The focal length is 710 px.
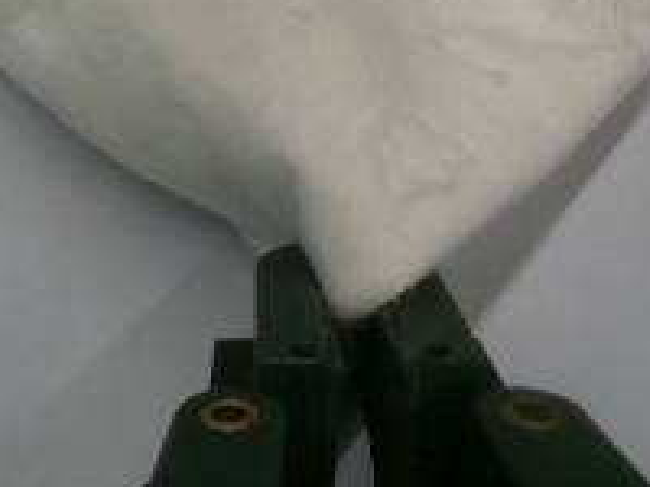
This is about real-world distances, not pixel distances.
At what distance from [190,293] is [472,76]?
0.182 feet

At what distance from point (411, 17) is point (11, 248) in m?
0.08

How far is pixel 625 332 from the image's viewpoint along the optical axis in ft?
0.40

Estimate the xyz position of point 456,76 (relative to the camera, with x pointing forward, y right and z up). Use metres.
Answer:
(0.104, 0.019, 0.024)

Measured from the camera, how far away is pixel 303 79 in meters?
0.10

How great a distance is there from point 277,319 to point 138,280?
1.75 inches

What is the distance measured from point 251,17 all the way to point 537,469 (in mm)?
68

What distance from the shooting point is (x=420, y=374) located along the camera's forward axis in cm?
7.4

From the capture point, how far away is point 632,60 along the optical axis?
118 millimetres

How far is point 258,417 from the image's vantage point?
2.65 inches

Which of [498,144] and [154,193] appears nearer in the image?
[498,144]

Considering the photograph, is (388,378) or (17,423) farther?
(17,423)

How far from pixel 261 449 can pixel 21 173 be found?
0.275ft

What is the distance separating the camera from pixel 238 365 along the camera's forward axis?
82mm

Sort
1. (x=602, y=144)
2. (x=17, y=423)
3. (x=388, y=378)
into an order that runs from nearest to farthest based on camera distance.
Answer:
1. (x=388, y=378)
2. (x=17, y=423)
3. (x=602, y=144)

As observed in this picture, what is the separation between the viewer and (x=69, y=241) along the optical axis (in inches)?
4.64

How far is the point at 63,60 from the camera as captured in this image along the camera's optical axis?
0.343 feet

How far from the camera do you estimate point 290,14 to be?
0.323ft

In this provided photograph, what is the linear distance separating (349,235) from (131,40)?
4.2cm

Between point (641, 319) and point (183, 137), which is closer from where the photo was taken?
point (183, 137)

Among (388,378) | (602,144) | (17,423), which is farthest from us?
(602,144)

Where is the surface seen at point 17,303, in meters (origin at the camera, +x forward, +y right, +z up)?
(0.112, -0.051, -0.010)

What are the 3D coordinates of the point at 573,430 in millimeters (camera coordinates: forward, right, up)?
(68, 23, -18)
